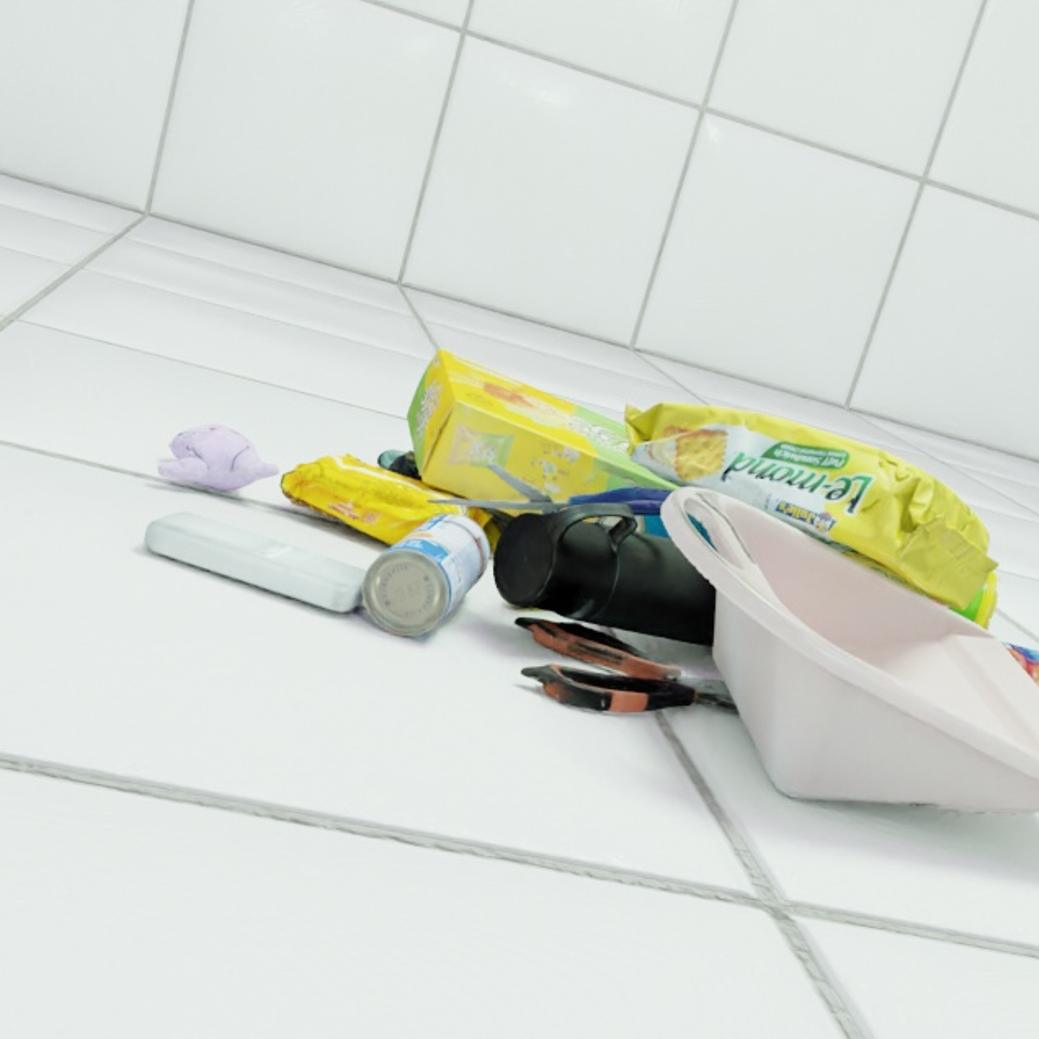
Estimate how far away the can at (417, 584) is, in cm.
94.2
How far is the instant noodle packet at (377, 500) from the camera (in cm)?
109.9
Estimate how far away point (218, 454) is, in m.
1.075
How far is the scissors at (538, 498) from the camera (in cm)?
96.4
